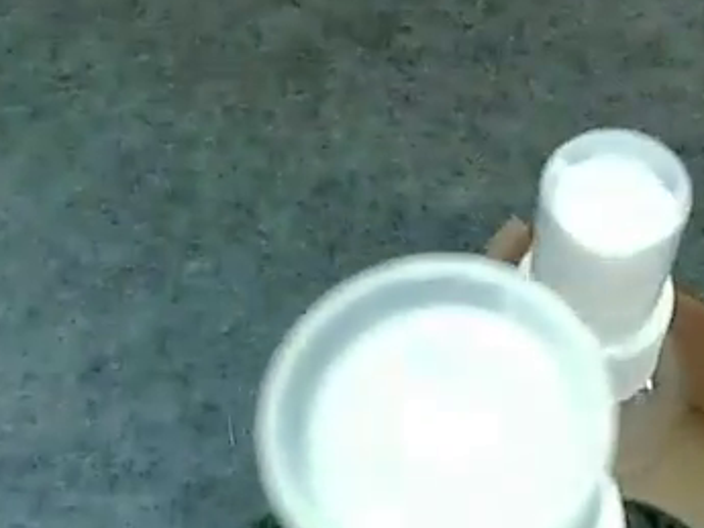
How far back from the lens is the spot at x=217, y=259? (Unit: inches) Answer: 10.8
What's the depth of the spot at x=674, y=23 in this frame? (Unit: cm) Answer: 30.4
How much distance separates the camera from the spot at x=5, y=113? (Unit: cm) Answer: 31.3
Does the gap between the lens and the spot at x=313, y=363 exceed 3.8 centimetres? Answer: Yes.
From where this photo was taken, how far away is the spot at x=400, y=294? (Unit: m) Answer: 0.067
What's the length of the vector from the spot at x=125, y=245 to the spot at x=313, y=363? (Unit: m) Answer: 0.224
